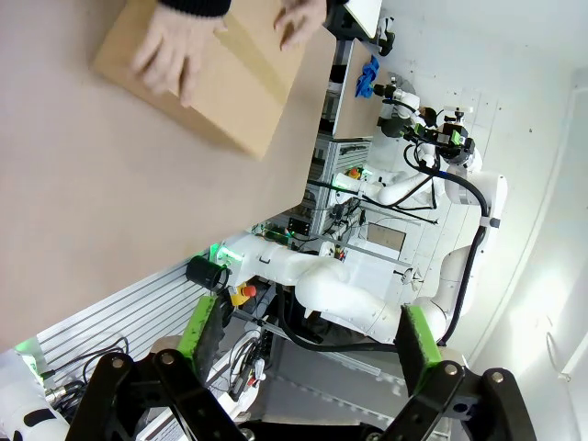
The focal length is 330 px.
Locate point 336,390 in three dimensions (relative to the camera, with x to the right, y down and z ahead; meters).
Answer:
(0.424, 1.654, 3.034)

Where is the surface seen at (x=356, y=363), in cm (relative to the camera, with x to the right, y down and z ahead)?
(67.2, 148.2, 332.9)

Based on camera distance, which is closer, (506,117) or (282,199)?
(282,199)

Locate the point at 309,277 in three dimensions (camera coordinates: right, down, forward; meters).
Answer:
(0.041, 0.141, 0.903)

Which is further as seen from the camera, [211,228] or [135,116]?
[211,228]

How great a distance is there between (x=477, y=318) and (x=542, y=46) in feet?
9.324

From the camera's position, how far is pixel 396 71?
284.8 centimetres

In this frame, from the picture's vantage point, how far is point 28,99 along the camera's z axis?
10.68 inches

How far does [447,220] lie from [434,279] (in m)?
0.595

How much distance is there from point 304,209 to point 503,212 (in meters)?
2.050

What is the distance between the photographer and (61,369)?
1.673 ft

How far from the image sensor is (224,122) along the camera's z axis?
1.589 feet

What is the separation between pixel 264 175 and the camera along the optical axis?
859 mm

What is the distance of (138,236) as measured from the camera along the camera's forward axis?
513 mm

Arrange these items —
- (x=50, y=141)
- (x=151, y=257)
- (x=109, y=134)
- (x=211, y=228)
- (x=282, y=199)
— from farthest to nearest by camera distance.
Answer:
1. (x=282, y=199)
2. (x=211, y=228)
3. (x=151, y=257)
4. (x=109, y=134)
5. (x=50, y=141)

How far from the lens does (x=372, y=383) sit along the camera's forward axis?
10.249 ft

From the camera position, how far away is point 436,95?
2.757 metres

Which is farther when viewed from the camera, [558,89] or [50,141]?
[558,89]

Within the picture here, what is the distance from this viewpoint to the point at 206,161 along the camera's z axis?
625 millimetres

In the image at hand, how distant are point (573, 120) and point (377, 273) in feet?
8.138

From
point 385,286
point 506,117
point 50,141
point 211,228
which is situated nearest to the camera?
point 50,141

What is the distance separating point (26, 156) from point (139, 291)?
516mm

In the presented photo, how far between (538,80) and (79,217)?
11.326ft
